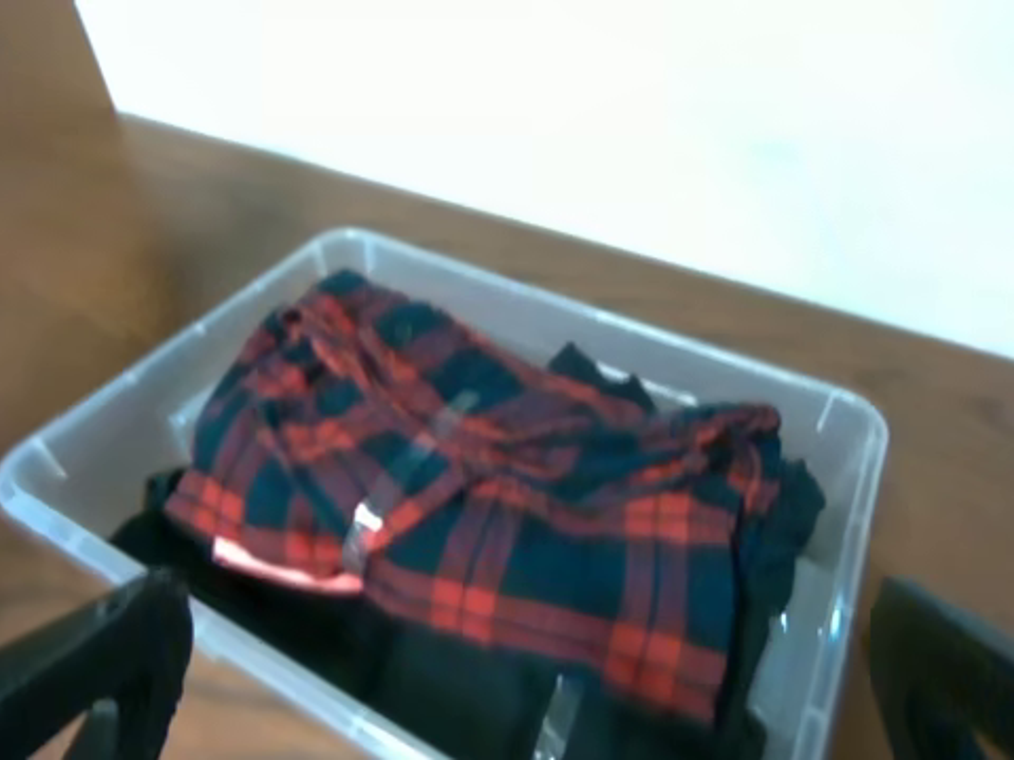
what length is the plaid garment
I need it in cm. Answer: 28.5
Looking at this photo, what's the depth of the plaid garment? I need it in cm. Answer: 31.3
